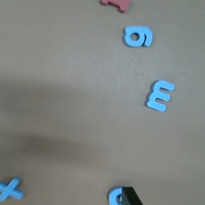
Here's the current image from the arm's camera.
Before approaching the blue round letter at [116, 198], the arm must first move 7 cm right and 8 cm down.
Along where the gripper points, the separation between its tips and the blue round letter at [116, 198] is 13 cm.
